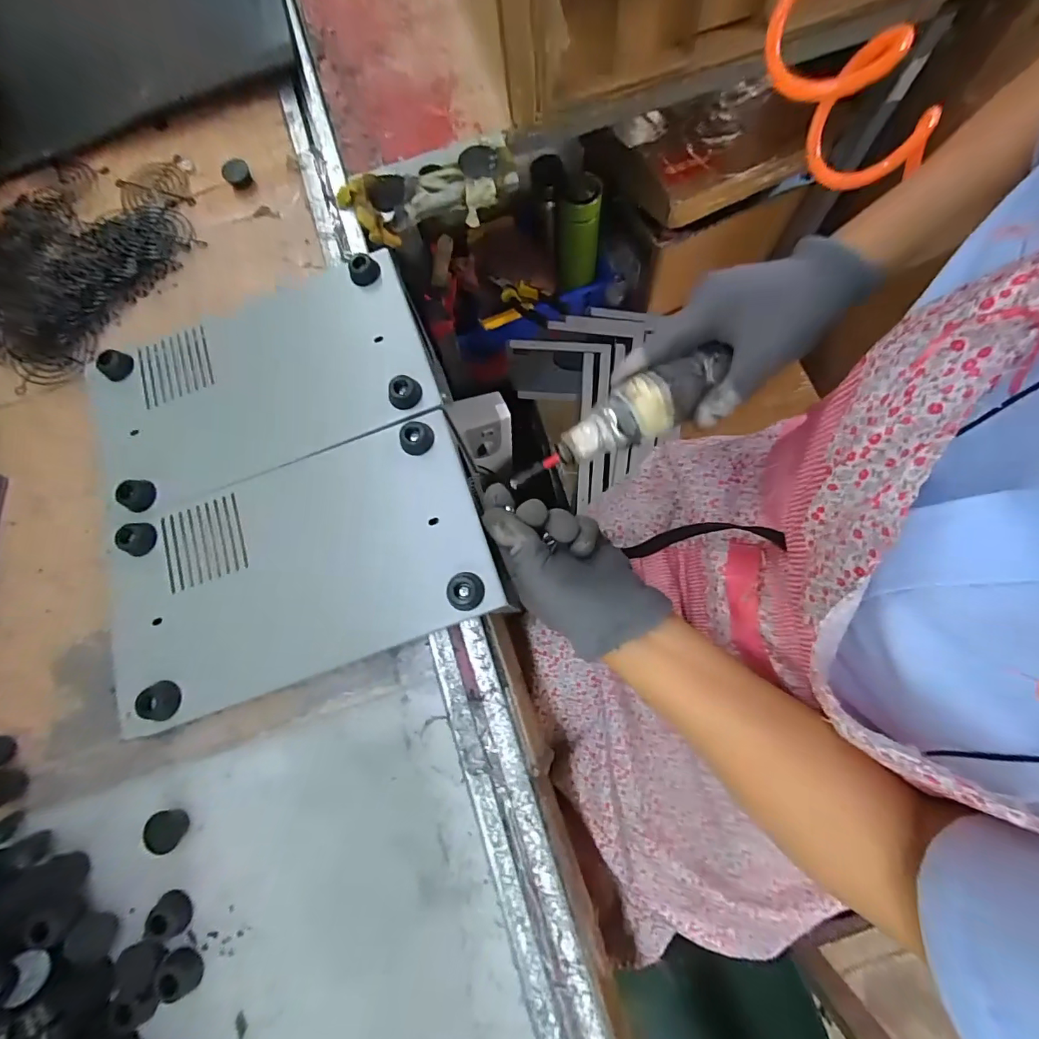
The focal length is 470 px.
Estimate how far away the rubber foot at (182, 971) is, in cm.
28.9
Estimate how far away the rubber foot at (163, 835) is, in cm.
30.9
